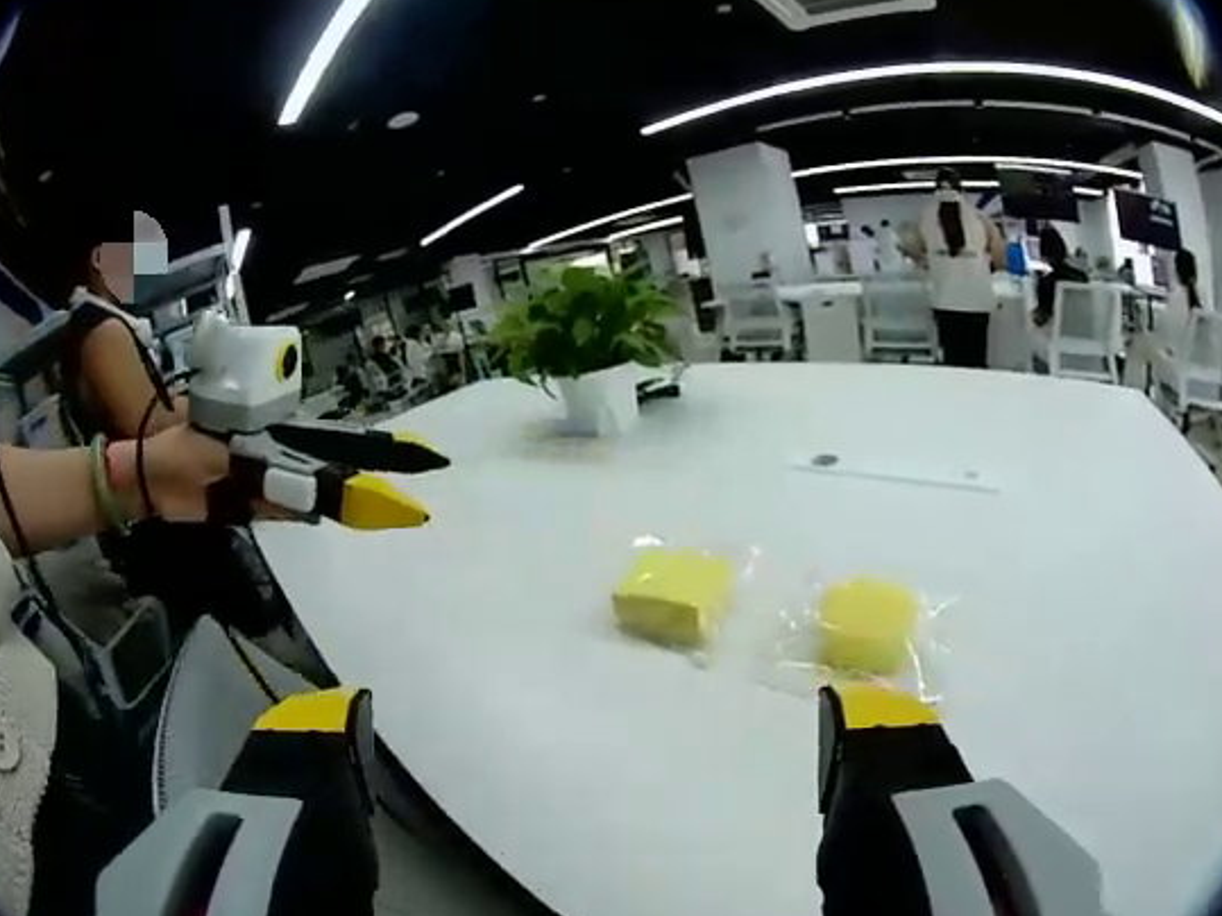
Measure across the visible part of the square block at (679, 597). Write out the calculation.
True size ≈ 9.5 cm
Endpoints: (619, 581), (726, 610)
Size in pixels = √((726 - 619)² + (610 - 581)²) = 111 px
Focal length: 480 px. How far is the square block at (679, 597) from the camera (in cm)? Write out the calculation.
Depth = focal length × true size / size in pixels = 480 × 9.5 / 111 = 41.1 cm
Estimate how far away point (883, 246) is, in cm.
413.5
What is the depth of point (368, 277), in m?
5.223
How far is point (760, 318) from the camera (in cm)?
325.4
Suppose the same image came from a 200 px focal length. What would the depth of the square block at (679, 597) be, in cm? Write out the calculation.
Depth = focal length × true size / size in pixels = 200 × 9.5 / 111 = 17.1 cm
